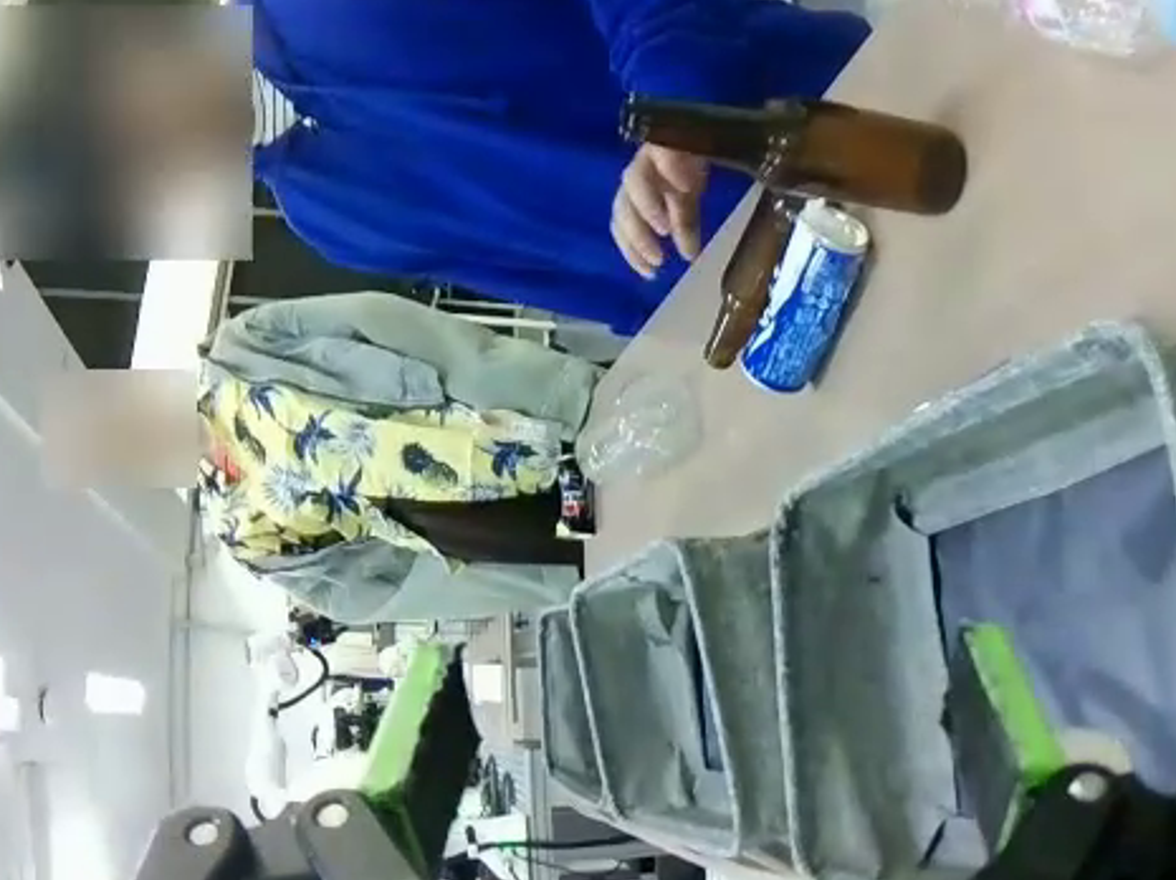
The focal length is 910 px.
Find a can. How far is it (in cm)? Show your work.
Position in the image: (823, 261)
Edges: (772, 285), (842, 314)
Size in the image = √((842 − 772)² + (314 − 285)²) = 76 px
Actual size ≈ 5.1 cm
Depth = focal length × actual size / size in the image = 910 × 5.1 / 76 = 61.1 cm
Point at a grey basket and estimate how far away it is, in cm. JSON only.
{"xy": [1131, 431], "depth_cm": 35.2}
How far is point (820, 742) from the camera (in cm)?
47.4
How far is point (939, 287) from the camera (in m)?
0.516
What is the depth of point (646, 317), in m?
1.069
